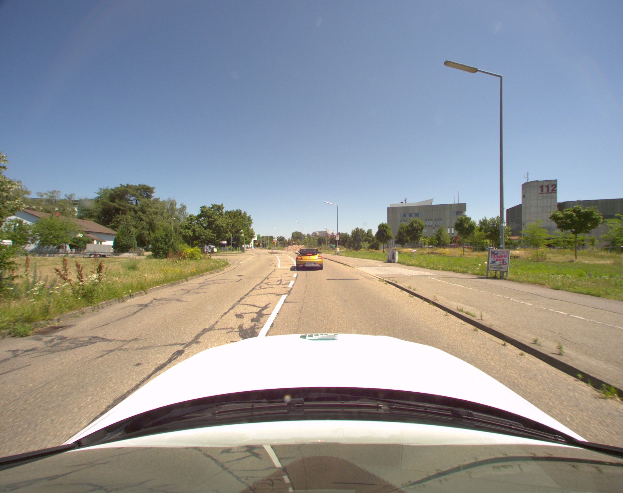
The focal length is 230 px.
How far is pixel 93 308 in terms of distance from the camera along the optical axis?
619cm

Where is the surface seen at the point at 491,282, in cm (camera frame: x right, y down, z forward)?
(650, 138, 864)

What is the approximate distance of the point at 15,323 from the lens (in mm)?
4616

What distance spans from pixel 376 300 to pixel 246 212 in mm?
78324

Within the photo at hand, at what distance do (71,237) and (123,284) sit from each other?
45609 mm

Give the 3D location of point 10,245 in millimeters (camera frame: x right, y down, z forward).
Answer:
(-8272, 24, 6326)

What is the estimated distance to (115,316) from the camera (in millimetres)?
5717

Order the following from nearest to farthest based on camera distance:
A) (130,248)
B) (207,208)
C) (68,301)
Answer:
(68,301)
(130,248)
(207,208)

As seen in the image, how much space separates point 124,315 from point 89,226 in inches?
2511

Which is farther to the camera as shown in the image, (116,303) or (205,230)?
(205,230)

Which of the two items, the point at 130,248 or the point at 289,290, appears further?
the point at 130,248

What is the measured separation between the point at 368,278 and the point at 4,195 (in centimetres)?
1838

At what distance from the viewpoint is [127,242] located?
3897 centimetres

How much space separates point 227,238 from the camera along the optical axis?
174 ft

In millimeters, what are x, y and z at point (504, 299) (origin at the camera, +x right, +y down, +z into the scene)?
(4807, 1365, 5932)

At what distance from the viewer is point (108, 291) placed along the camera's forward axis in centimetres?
704

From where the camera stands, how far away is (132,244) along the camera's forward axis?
39761mm

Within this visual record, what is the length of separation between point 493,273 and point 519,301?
5860mm

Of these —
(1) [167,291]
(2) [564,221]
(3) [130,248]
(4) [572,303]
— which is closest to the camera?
(4) [572,303]

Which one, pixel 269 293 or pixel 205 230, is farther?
pixel 205 230

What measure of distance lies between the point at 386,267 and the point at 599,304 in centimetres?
1043

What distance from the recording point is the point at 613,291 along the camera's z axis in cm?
638

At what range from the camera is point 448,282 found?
8736 mm
